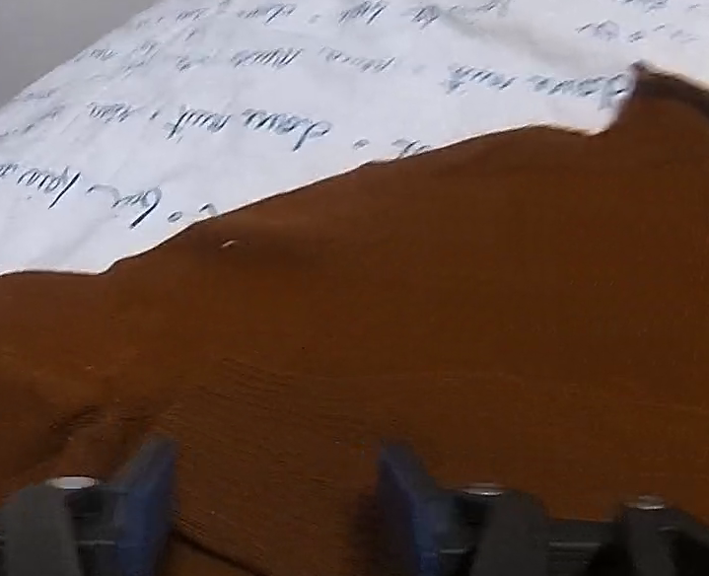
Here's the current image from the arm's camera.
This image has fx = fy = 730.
Which is farther from the spot the photo was taken from, the spot at (159, 7) or the spot at (512, 335)?
spot at (159, 7)

camera to the spot at (35, 266) distance pls
In inches, please. Just the number.
12.3

Estimate how far from the lens the spot at (558, 123) is. In inches, please. Just the number.
12.4

Which is closest to the camera between the spot at (157, 50) and the spot at (630, 157)?
spot at (630, 157)

Roughly how far is the spot at (652, 226) from the spot at (512, 335) in the actual scene in inches? Just the number.
2.8

